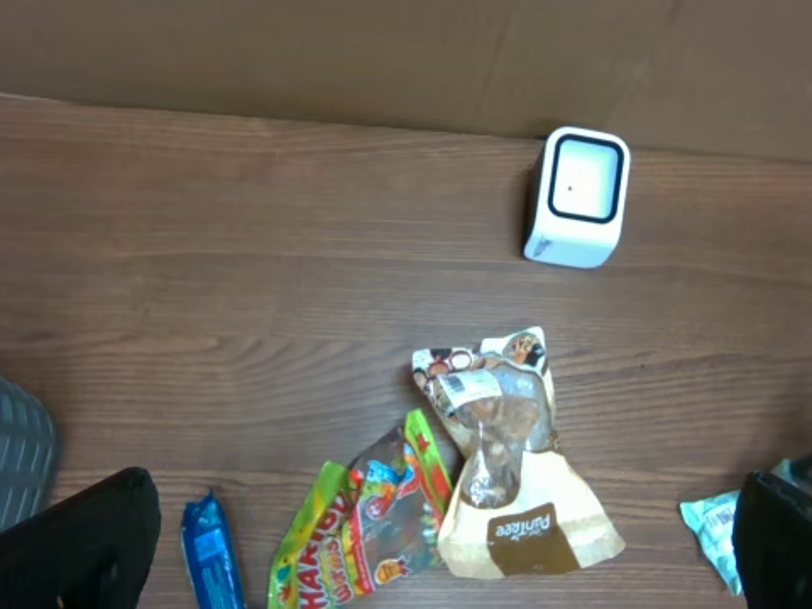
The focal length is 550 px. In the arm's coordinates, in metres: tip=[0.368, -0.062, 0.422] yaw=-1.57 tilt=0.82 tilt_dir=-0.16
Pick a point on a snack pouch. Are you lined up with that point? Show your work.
Snack pouch: at (526, 525)
Where the gripper would land, going straight down: (360, 502)
Gap right in the picture ≈ 0.145 m
Gap up in the picture ≈ -0.016 m
Picture right, in the arm's axes = (cos(yaw), sin(yaw)) = (cos(-1.57), sin(-1.57)) = (0.001, -1.000)
Picture up, in the arm's axes = (-sin(yaw), cos(yaw)) = (1.000, 0.001)
Move = gap right · picture right + gap up · picture up = 0.145 · (0.001, -1.000) + (-0.016) · (1.000, 0.001) = (-0.016, -0.145) m
New position = tip + move = (0.368, -0.062) + (-0.016, -0.145) = (0.352, -0.207) m
Distance to move = √((-0.016)² + (-0.145)²) = 0.146 m
Lined up (within 0.02 m)? 0.146 ≥ 0.02, so no
